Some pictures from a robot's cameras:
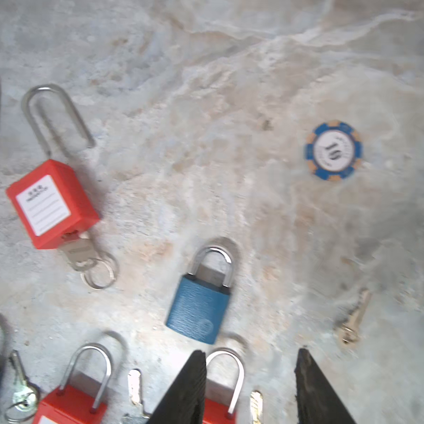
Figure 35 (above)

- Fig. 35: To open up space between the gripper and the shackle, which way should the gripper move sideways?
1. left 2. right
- 2.
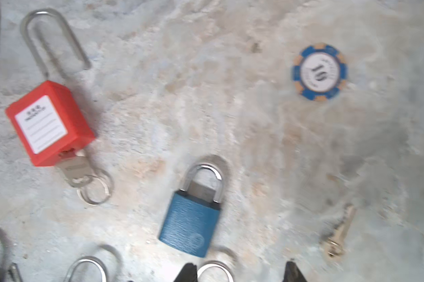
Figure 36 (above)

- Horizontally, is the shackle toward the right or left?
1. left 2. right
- 1.
